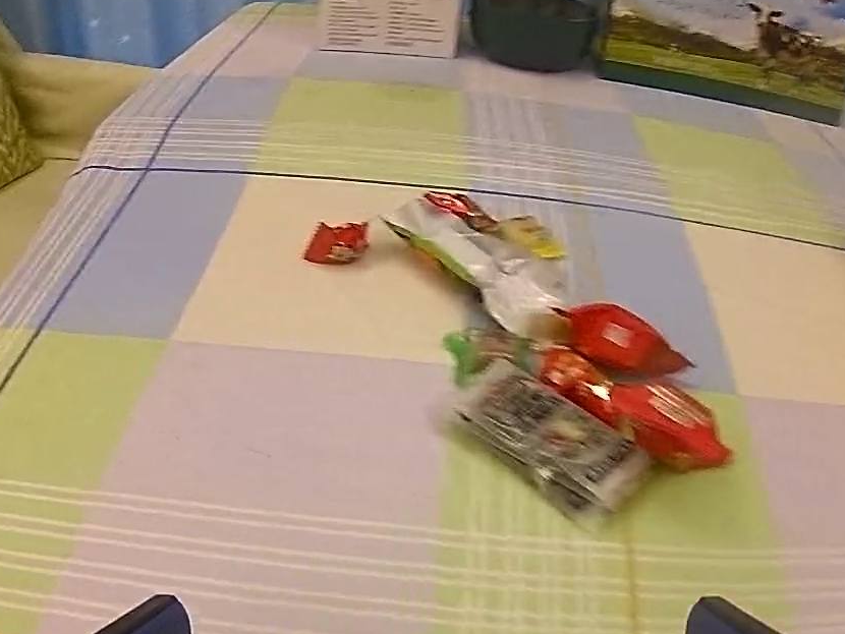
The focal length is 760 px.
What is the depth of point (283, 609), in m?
0.269
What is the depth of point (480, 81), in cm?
63.0
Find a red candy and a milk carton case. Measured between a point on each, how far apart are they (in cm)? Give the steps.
Red candy: pixel (603, 332), depth ≈ 36.0 cm
Milk carton case: pixel (744, 5), depth ≈ 60.8 cm
Offset across the image ≈ 41.2 cm
Depth offset = 60.8 - 36.0 = 24.8 cm
Total distance = √(offset across the image² + depth offset²) = √(41.2² + 24.8²) = 48.1 cm
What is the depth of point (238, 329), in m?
0.373
